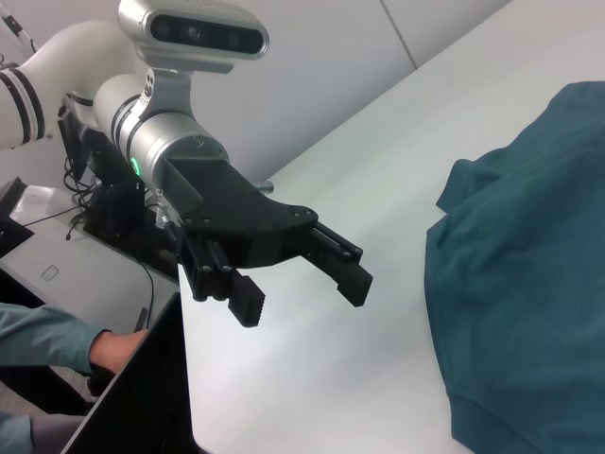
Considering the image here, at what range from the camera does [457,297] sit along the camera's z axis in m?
0.396

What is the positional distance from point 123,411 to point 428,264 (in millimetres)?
444

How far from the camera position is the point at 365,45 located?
786mm

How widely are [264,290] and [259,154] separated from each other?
31.0 centimetres

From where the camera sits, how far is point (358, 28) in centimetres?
77.6

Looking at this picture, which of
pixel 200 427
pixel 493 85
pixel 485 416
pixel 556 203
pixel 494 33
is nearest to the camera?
pixel 485 416

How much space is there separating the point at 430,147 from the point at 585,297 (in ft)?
0.941

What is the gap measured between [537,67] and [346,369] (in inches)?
15.03

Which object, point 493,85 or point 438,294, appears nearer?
point 438,294

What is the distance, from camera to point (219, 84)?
30.66 inches

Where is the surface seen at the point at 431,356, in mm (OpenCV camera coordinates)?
(80, 83, 376)

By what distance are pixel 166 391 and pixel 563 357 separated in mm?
551

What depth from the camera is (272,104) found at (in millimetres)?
799

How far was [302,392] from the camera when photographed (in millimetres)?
423

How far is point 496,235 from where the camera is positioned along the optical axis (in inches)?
16.41

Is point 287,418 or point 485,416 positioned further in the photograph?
point 287,418

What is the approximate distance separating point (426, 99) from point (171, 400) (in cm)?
50.0

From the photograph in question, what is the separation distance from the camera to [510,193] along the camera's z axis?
431 millimetres

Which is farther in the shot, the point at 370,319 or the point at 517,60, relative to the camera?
the point at 517,60

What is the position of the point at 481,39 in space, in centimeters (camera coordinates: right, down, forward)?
(22.0, -24.2, 73.4)

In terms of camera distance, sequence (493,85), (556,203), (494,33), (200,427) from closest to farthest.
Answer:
1. (556,203)
2. (200,427)
3. (493,85)
4. (494,33)

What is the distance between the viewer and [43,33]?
2.337ft

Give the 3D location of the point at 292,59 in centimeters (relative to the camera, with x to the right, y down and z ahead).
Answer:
(-2.1, -23.0, 77.5)
